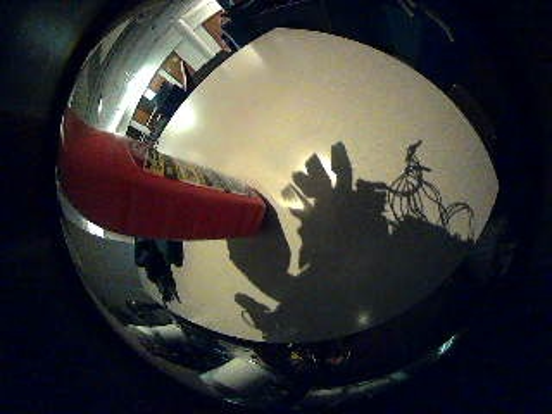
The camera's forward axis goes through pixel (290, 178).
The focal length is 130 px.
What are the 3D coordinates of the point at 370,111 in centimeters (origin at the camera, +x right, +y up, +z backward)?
(8.8, 7.2, -12.9)

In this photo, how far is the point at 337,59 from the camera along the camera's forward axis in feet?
0.587

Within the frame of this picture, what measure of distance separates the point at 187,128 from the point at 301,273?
1.505 feet

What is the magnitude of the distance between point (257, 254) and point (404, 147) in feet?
0.623

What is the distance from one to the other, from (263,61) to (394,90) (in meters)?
0.327

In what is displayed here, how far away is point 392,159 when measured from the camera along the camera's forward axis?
10.6 cm

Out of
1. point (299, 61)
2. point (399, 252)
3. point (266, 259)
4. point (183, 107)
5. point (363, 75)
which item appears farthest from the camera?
point (183, 107)

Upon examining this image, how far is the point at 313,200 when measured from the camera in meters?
0.122

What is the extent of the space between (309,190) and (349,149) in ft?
0.191

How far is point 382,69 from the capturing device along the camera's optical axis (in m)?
0.140

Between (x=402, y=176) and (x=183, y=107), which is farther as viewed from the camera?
(x=183, y=107)

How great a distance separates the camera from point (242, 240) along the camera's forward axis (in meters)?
0.135

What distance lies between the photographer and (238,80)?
27.8 centimetres

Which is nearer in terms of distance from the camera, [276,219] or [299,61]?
[276,219]

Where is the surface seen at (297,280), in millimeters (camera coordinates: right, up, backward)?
(3, -103, -102)

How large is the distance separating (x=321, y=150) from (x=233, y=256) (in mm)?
162

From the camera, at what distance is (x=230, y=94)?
10.39 inches

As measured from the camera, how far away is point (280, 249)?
0.118 metres

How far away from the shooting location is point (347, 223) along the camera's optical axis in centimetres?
10.5

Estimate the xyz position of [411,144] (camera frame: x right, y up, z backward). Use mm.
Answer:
(121, 30, -102)

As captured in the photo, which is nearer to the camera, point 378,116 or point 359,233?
point 359,233

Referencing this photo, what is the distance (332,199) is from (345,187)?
0.056ft

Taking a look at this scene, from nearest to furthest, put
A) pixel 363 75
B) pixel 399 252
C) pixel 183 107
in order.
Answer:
pixel 399 252 → pixel 363 75 → pixel 183 107
